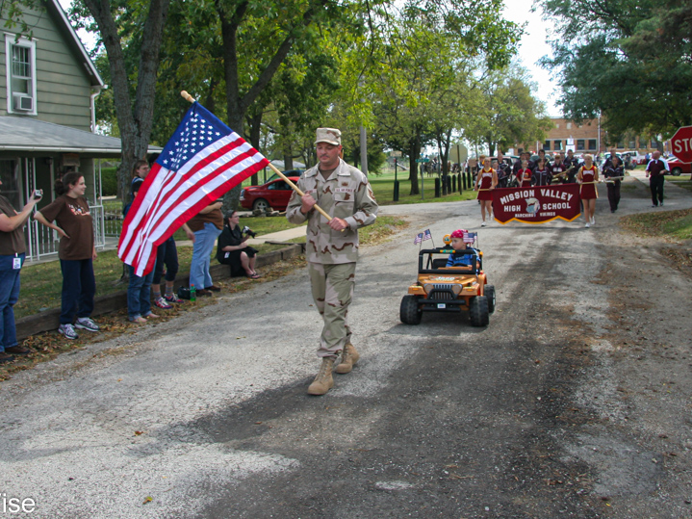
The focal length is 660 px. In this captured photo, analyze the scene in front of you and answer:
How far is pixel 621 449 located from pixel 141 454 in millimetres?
3229

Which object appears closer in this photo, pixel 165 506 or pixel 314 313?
pixel 165 506

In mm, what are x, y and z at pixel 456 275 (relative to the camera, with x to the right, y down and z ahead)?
(1339, 198, 8001)

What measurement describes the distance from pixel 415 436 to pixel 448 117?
33.5 metres

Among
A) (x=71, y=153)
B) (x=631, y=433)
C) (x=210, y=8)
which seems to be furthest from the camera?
(x=71, y=153)

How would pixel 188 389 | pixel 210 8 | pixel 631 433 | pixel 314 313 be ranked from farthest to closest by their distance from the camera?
1. pixel 210 8
2. pixel 314 313
3. pixel 188 389
4. pixel 631 433

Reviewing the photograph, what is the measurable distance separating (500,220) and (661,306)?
8412 mm

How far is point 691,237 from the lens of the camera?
15.5 meters

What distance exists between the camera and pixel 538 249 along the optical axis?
46.2ft

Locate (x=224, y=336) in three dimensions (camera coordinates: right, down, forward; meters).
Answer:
(-1.42, 0.90, 7.73)

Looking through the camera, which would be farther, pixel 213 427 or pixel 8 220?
pixel 8 220

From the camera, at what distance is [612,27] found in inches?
1187

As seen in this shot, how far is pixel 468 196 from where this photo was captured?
109 feet

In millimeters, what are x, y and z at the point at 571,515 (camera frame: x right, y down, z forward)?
(1230, 1398, 3616)

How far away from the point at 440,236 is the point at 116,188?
130 ft

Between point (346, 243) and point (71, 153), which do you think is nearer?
point (346, 243)

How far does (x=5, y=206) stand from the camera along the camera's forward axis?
684 cm

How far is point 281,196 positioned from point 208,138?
22.2 metres

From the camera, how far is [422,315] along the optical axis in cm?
823

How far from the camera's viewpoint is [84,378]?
6242 mm

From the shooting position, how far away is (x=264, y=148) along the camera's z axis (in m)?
47.3

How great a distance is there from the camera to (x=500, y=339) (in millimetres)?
7207

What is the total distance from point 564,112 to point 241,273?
82.2ft
